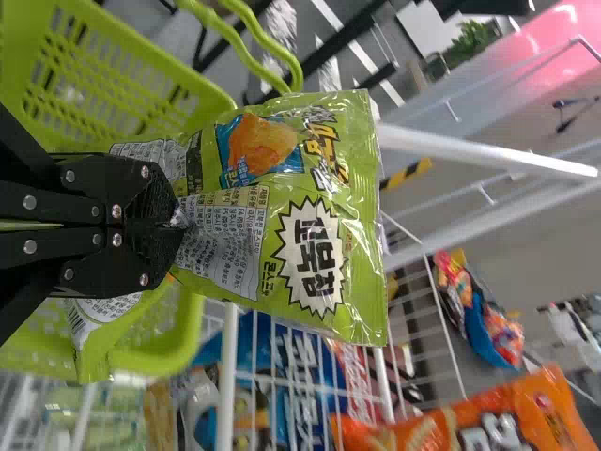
Is the distance from the camera to the spot at (193,393) greater than the distance to the spot at (516,109)? No
Are the camera and the spot at (32,158) separated by more than 20 centimetres? No
Tell me which of the spot at (168,414) and the spot at (267,60) is more distant from the lens. Probably the spot at (267,60).
Please report the distance between the lens and the spot at (495,266). [cm] The spot at (495,266) sits about 161.0 centimetres away.
how far away is the spot at (130,277) from the camera in this shot
[cm] Roughly 13.4 centimetres.
